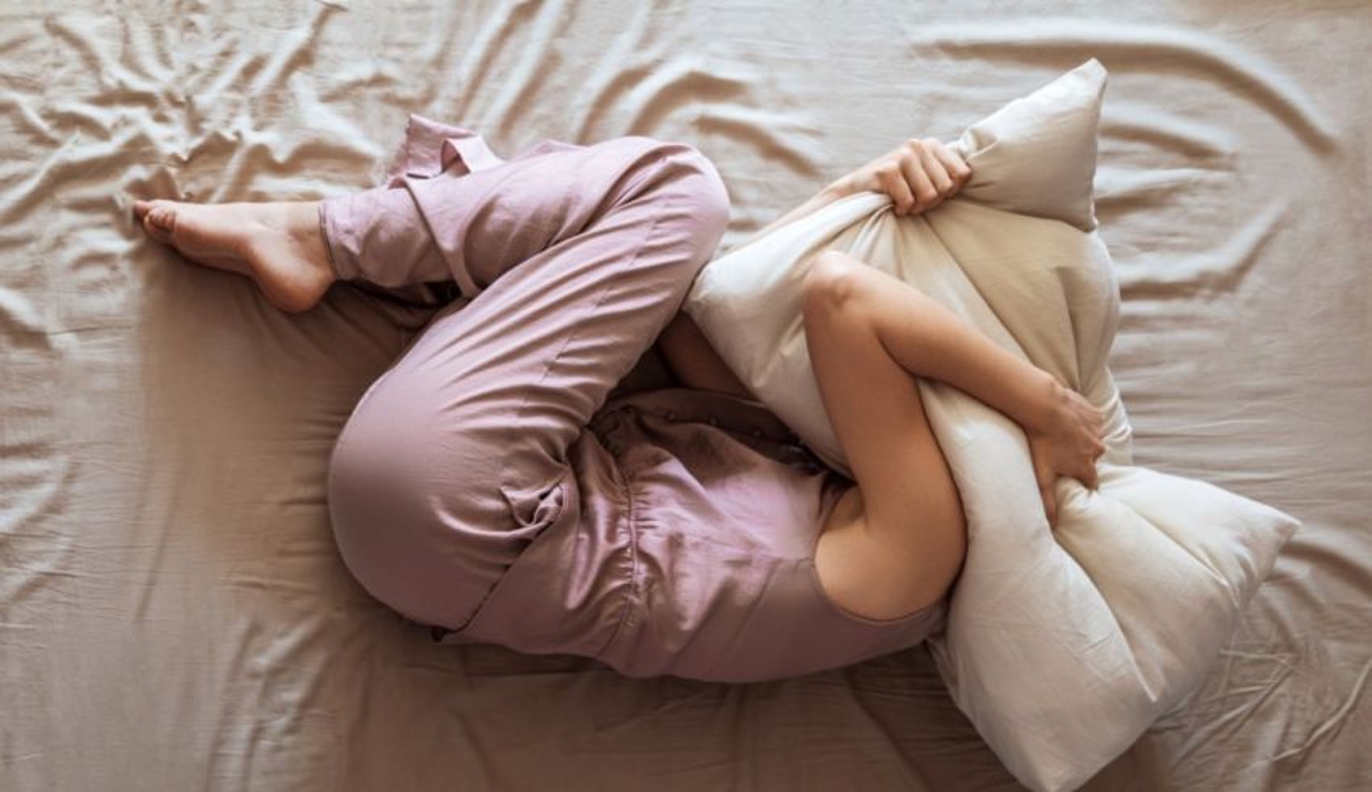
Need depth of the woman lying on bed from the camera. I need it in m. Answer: 1.93
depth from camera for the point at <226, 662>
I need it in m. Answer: 1.88
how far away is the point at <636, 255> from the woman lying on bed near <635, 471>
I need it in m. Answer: 0.24
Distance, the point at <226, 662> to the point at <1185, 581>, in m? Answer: 1.00
